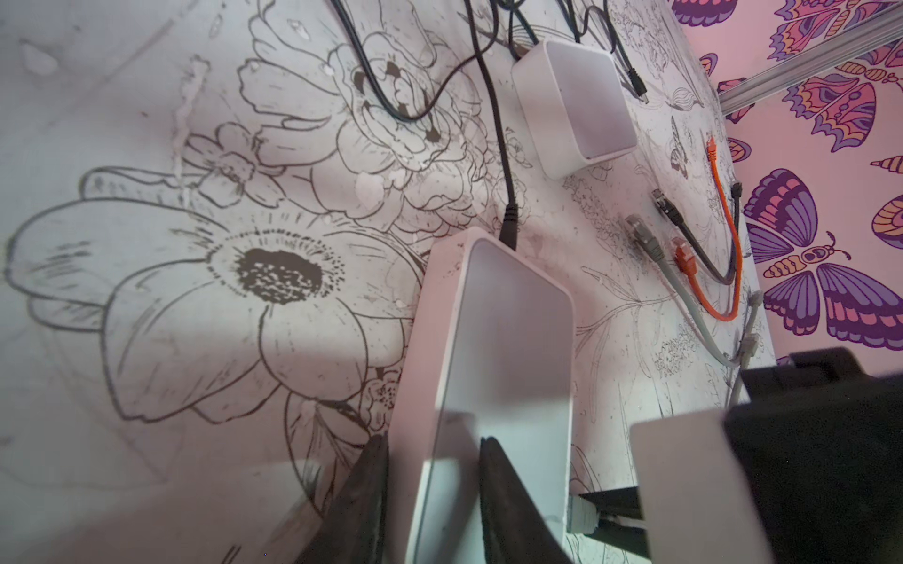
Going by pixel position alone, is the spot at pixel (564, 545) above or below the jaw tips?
Below
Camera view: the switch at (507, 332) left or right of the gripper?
Right
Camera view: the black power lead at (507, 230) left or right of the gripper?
Right
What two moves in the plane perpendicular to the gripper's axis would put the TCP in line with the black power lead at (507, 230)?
Right by 3.7 cm, then up by 3.9 cm
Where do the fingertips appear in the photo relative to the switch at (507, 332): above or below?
Below
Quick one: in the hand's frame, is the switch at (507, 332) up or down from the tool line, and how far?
Up by 2.2 cm
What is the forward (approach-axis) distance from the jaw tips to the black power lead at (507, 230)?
8.1 cm
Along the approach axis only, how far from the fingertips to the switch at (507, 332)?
2.8 cm
